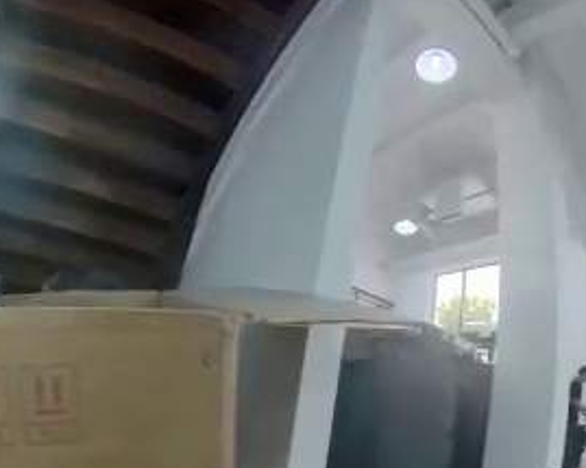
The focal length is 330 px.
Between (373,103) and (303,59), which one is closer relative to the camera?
(373,103)

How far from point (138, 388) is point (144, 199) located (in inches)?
71.27

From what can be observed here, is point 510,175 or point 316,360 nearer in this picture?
point 316,360

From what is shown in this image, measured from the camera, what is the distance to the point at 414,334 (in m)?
0.827

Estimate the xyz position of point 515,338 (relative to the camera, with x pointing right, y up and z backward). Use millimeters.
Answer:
(804, -329, -995)

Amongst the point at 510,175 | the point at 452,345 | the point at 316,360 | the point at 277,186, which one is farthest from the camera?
the point at 510,175

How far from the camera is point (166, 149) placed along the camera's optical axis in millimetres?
1829

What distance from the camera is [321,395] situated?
1.999ft

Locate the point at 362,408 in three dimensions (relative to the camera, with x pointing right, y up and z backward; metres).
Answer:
(0.176, -0.439, -0.748)

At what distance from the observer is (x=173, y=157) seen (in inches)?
72.21

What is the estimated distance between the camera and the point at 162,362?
269mm

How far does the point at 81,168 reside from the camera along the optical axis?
177.0 centimetres

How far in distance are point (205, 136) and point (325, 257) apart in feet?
4.128

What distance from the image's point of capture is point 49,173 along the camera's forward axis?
1682mm

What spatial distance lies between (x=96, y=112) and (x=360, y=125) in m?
1.427

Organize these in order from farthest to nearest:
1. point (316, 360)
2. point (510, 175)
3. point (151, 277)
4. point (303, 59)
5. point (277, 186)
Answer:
point (151, 277)
point (303, 59)
point (510, 175)
point (277, 186)
point (316, 360)

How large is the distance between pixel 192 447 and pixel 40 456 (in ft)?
0.462

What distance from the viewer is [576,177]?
1.753 m

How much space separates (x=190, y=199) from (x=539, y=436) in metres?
1.978

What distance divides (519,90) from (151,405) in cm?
192.4

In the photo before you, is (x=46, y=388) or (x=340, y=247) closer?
(x=46, y=388)

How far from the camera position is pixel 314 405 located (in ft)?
1.948

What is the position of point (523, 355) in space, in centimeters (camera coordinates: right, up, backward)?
(81.1, -37.6, -93.4)
